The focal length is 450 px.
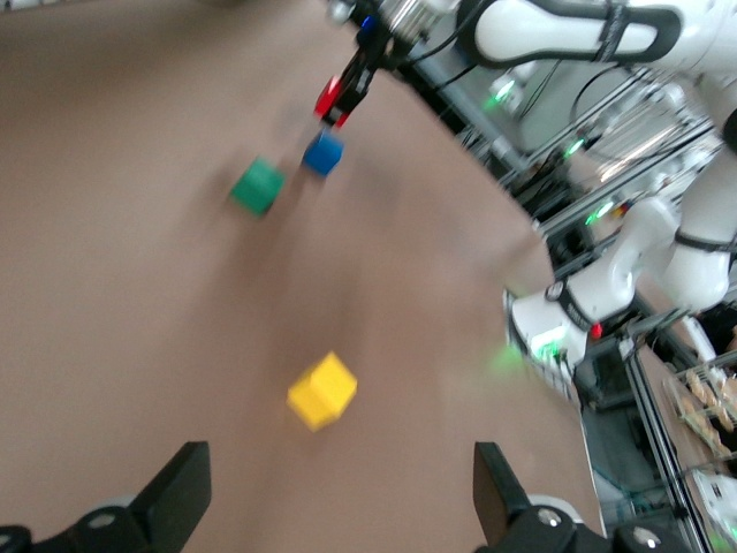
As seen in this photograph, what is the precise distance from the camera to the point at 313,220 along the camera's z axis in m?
0.73

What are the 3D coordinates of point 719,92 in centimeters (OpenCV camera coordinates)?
(50.5, -27.5, 64.4)

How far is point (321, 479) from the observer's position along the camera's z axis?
0.48 metres

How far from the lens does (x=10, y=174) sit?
0.43 m

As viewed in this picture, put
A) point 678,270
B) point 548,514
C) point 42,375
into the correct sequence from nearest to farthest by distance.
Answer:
point 548,514 → point 42,375 → point 678,270

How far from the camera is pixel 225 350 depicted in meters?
0.49

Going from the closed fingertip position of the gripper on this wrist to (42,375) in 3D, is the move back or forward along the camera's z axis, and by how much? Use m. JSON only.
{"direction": "forward", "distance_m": 0.196}

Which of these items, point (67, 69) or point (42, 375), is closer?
point (42, 375)

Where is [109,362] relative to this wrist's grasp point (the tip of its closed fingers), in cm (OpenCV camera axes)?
(-22.6, 1.1, 23.6)

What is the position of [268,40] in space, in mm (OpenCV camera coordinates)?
(-229, -534, 983)

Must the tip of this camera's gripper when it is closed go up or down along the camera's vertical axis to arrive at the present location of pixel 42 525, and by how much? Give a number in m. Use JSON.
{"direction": "down", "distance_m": 0.110}

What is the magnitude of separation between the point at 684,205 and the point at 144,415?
923 mm

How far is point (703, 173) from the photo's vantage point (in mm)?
786

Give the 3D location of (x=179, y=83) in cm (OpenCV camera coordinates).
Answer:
(-29.7, -30.5, 68.3)

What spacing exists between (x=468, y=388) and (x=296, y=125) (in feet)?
1.93

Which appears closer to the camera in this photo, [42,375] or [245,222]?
[42,375]

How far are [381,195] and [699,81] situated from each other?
0.56 m

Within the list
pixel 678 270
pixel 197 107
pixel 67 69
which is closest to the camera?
pixel 67 69

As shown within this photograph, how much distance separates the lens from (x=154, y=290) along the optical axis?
46.8 cm

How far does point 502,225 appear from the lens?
4.651 ft

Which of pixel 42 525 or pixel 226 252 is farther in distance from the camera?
pixel 226 252

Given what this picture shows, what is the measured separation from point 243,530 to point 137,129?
1.616 feet

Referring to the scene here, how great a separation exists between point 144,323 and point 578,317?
88.1cm

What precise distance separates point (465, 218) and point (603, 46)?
671 mm

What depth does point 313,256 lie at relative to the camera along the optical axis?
68.1cm

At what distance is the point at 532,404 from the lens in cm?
90.6

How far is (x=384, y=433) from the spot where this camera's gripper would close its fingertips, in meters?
0.44
